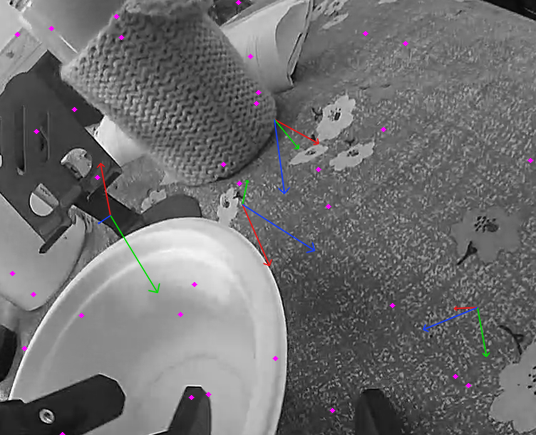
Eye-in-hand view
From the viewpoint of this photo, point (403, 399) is 11 centimeters away.
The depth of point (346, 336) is 14 centimeters.
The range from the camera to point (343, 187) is 18 centimeters.
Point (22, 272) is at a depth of 27 centimeters.
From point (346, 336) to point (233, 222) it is 9 centimeters.
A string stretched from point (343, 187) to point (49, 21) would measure 16 centimeters.
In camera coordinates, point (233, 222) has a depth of 21 centimeters.
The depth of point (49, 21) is 17 centimeters.
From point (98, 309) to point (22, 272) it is 14 centimeters.
